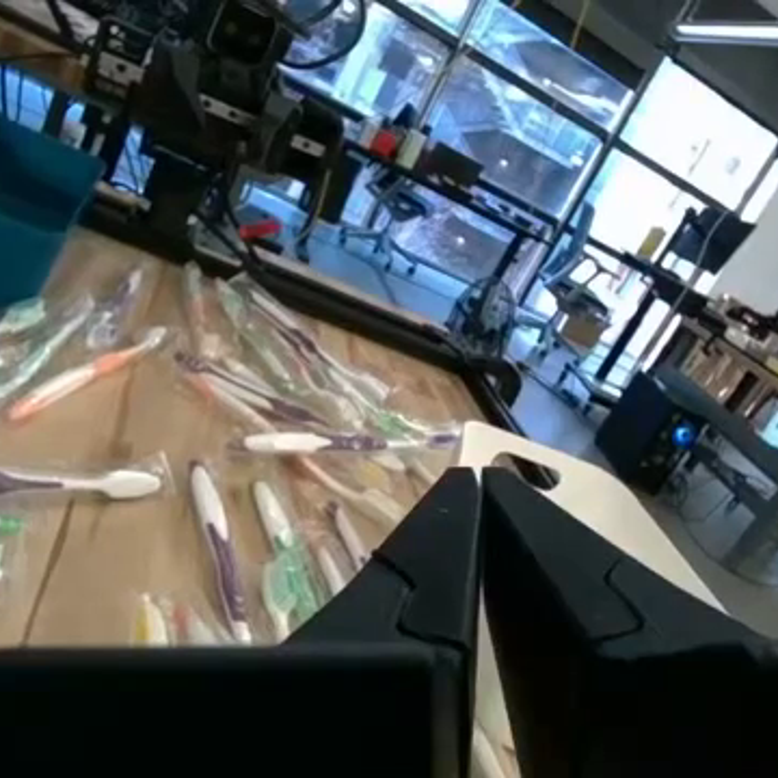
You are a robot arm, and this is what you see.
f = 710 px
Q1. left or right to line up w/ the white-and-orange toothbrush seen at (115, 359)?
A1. left

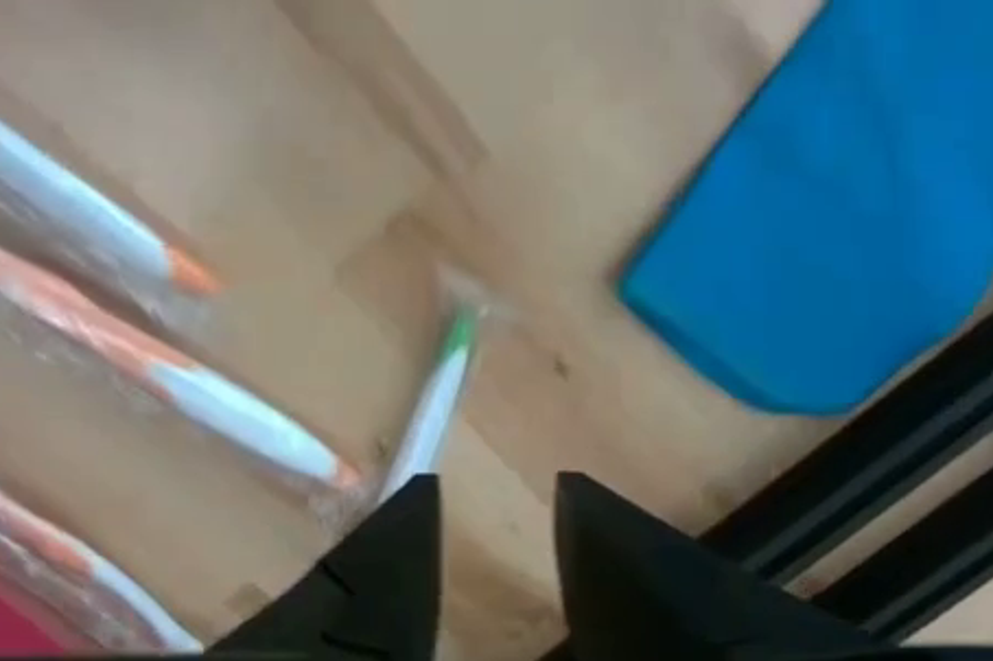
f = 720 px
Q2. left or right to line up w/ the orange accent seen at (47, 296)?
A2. left

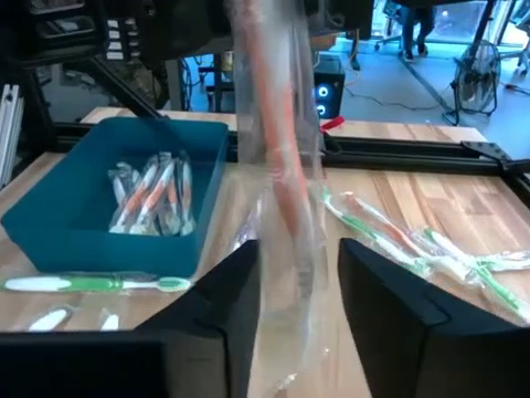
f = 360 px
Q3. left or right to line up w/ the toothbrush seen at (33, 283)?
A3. left

